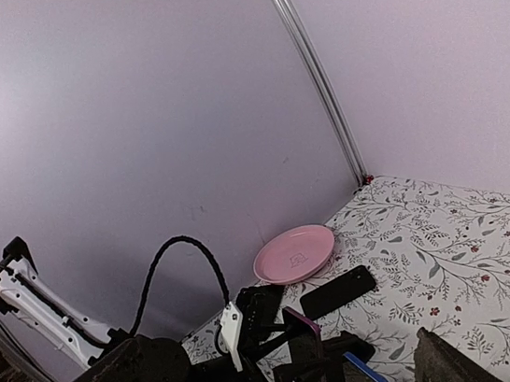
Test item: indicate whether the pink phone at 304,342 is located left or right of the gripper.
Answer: I'm going with right.
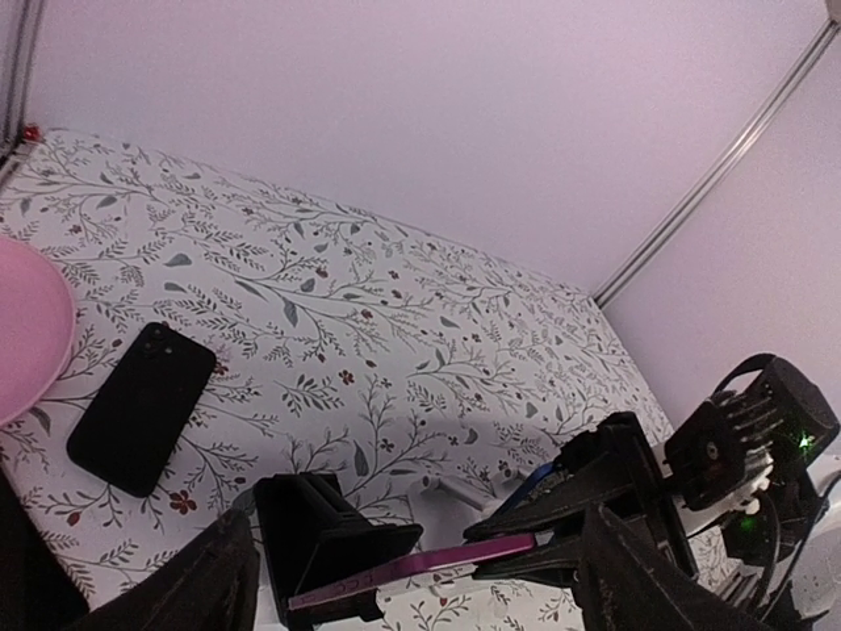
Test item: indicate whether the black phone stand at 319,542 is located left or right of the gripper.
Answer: I'm going with left.
